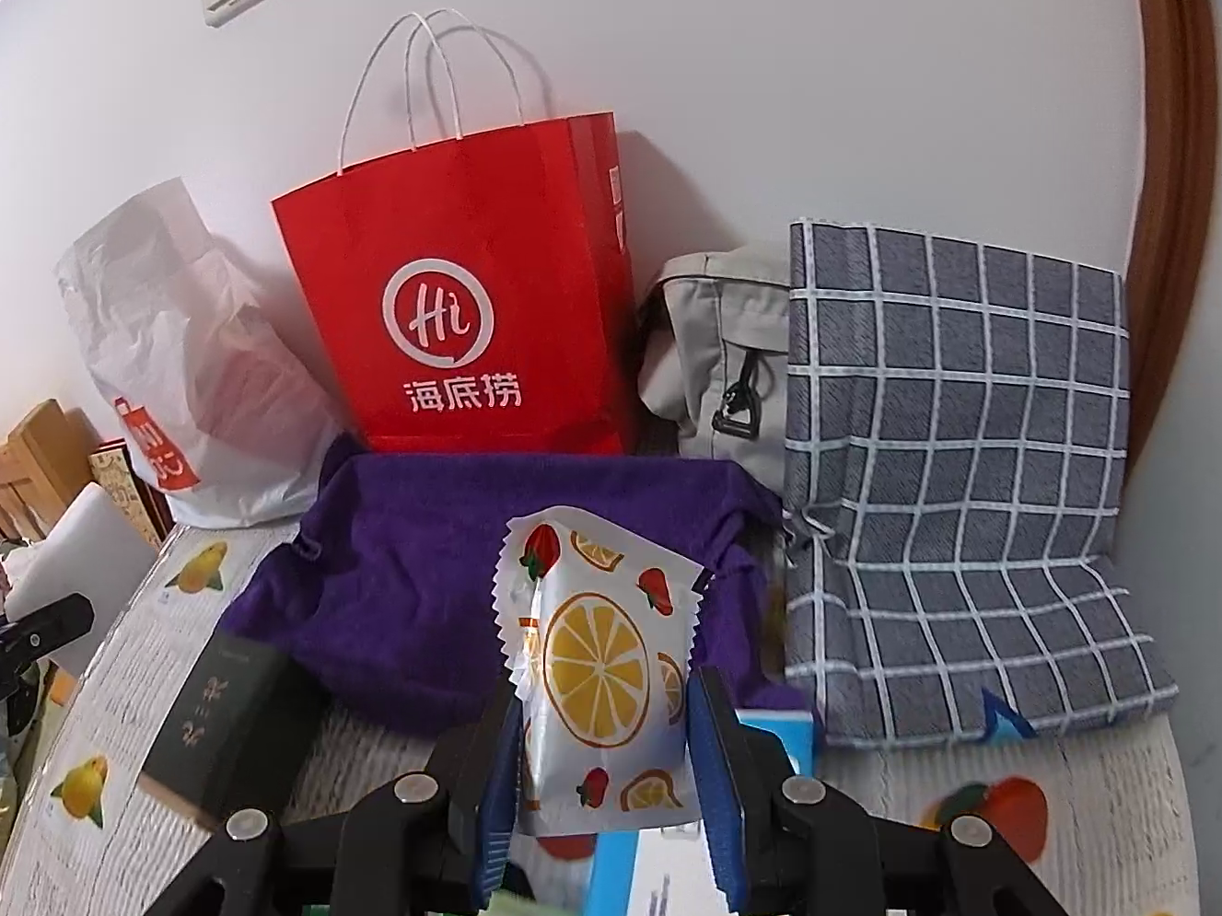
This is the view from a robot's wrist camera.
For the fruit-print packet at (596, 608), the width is 3.6 cm.
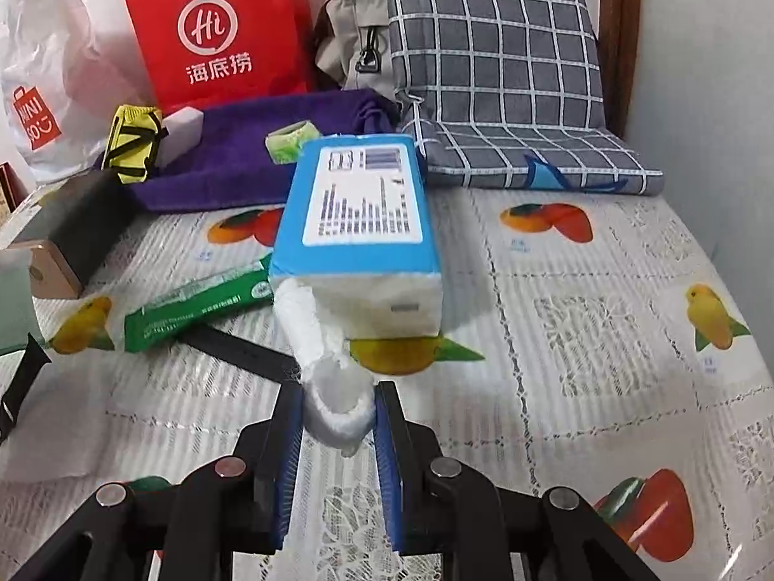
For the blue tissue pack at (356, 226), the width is 8.5 cm.
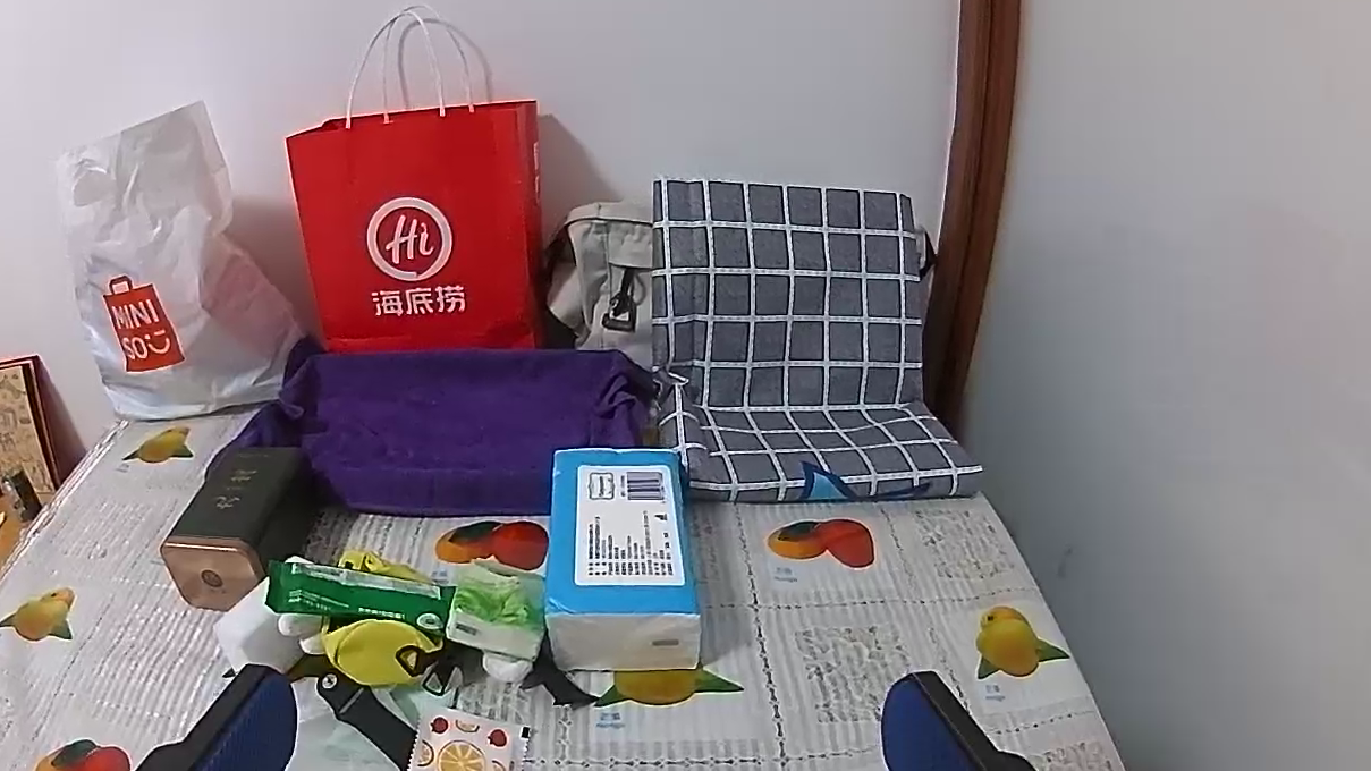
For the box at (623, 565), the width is 8.8 cm.
